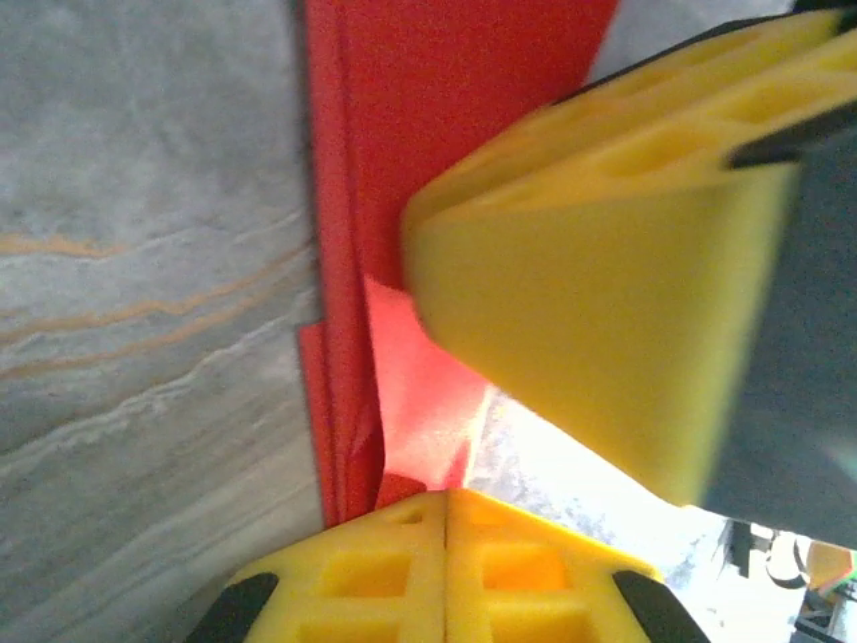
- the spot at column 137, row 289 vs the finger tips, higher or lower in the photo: higher
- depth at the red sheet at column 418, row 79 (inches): 3
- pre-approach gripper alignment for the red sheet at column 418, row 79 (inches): left by 0, up by 3
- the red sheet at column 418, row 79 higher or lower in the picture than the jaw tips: higher
